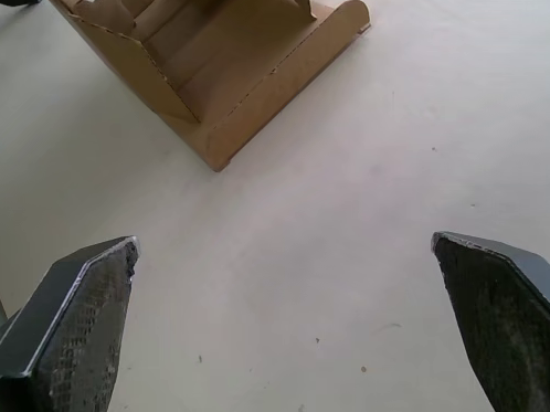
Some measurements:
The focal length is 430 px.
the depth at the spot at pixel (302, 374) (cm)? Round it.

13cm

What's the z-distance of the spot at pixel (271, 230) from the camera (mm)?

165mm

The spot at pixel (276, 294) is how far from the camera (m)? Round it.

0.15m

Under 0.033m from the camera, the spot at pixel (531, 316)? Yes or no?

no

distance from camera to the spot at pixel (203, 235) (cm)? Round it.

18cm

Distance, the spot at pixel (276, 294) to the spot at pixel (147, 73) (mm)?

111mm

